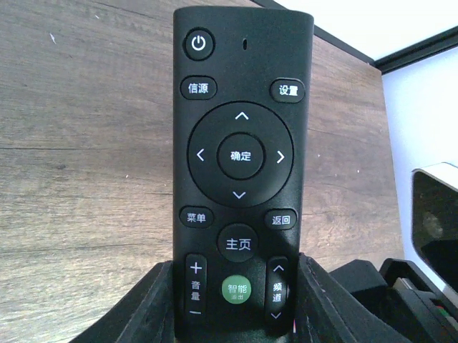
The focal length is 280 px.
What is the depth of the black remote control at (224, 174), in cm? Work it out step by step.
True size ~ 3.7 cm
Opposite edges: (173, 174), (302, 175)
Apparent size = sqrt((302 - 173)**2 + (175 - 174)**2) = 129 px
Distance from the camera = focal length * true size / apparent size = 280 * 3.7 / 129 = 8.0 cm
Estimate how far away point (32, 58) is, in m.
0.211
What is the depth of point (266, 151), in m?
0.077
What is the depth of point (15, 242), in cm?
19.1
